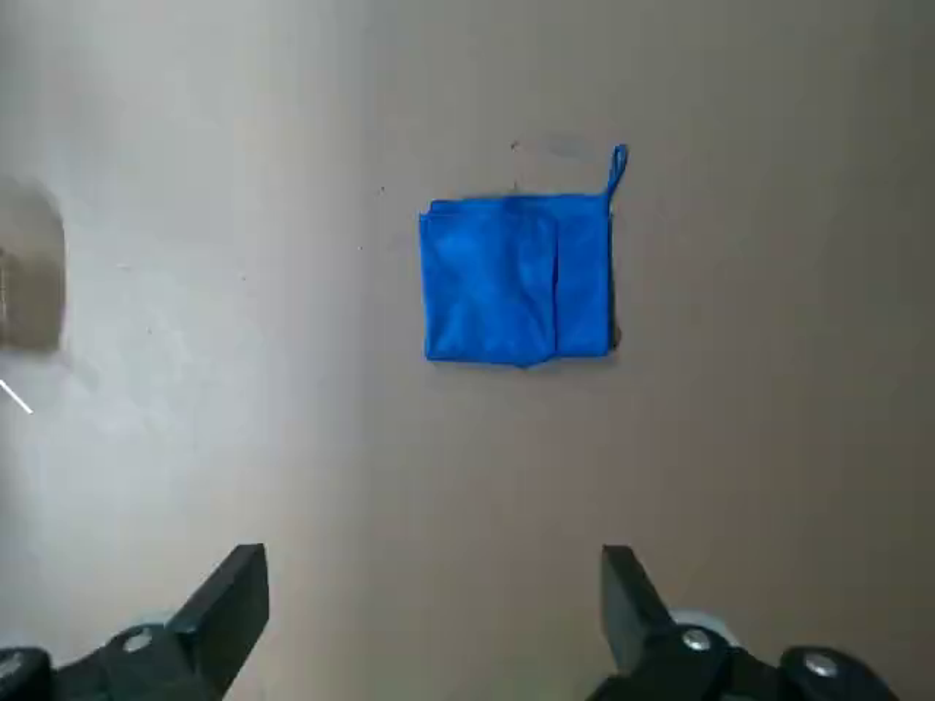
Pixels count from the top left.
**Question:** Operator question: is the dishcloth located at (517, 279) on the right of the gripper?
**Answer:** Yes.

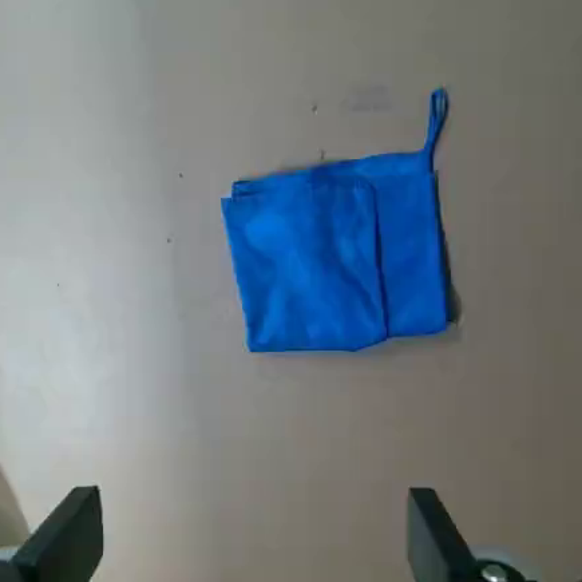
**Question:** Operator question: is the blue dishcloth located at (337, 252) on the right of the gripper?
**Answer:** Yes.

